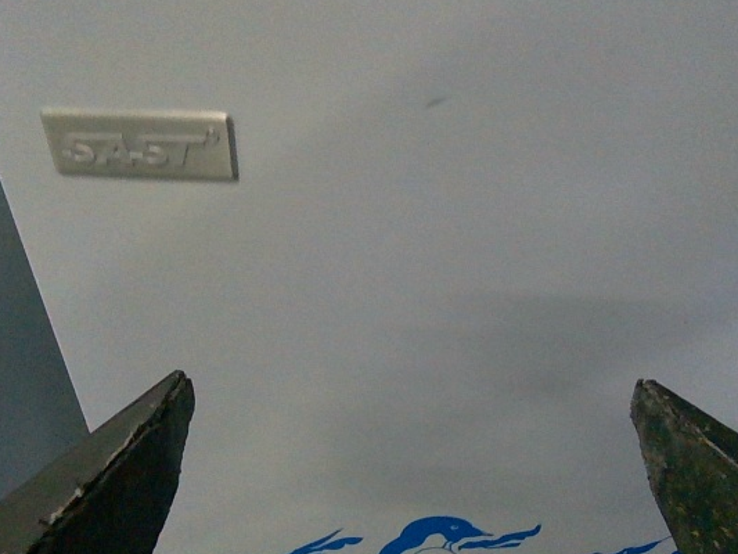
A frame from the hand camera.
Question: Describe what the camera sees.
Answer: A plain, pale grey surface fills most of the view, with a small metallic badge at the upper left and part of a blue design along the bottom edge. Two dark, worn gripper fingers reach in from the lower corners.

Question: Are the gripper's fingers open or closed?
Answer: The gripper's fingers are open, with a wide gap between them.

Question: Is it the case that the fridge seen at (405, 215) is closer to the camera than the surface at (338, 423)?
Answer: Yes.

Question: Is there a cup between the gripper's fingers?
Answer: No, there isn't.

